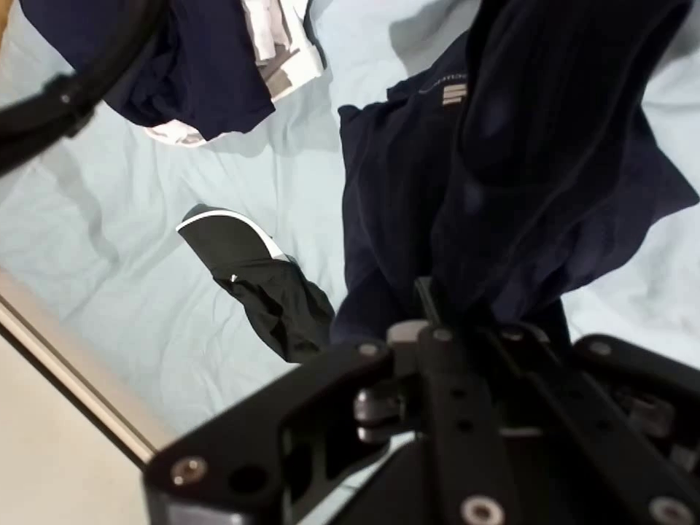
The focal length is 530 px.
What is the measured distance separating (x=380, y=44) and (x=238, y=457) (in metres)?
0.455

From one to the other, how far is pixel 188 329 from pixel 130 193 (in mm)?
289

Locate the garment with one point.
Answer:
(402,197)

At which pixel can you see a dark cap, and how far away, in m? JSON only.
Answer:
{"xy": [249, 270], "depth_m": 0.721}

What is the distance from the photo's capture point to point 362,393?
114 mm

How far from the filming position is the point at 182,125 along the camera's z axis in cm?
54.8

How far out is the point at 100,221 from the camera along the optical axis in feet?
2.870

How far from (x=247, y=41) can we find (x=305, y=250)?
0.969 feet

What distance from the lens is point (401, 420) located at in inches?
4.91

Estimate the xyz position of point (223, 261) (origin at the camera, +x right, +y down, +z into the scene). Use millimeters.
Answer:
(-171, -1, 724)

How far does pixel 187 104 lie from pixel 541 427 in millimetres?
482

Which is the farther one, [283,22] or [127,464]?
[127,464]

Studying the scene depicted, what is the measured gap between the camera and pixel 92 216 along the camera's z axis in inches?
34.55

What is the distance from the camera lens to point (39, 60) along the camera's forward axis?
670mm

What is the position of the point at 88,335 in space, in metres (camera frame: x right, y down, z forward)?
(-0.570, 0.160, 1.171)

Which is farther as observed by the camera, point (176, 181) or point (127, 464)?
point (127, 464)

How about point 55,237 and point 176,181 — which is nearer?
point 176,181

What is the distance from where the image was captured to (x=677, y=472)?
0.254ft

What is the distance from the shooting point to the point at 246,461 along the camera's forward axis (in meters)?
0.088
